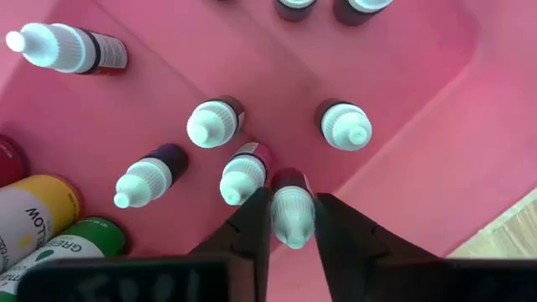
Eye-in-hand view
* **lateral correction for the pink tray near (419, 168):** 0.068m right
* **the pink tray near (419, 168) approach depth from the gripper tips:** 0.035m
